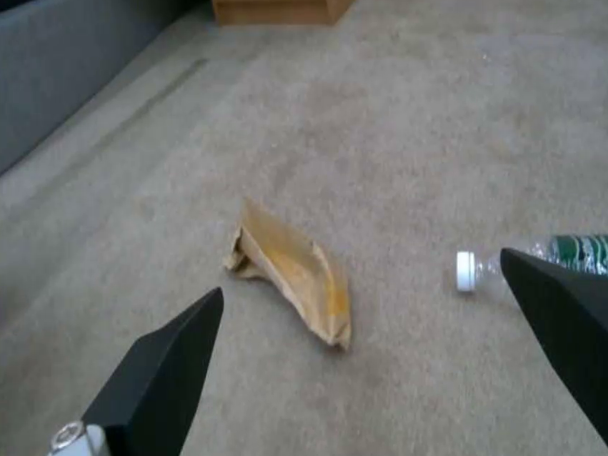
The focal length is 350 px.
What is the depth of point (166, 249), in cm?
47.1
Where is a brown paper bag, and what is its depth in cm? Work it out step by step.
Pixel: (293, 274)
Edges: (236, 230), (351, 315)
Apparent size = sqrt((351 - 236)**2 + (315 - 230)**2) = 143 px
True size ~ 15.0 cm
Distance = focal length * true size / apparent size = 350 * 15.0 / 143 = 36.7 cm
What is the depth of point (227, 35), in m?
1.00
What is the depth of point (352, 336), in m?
0.36
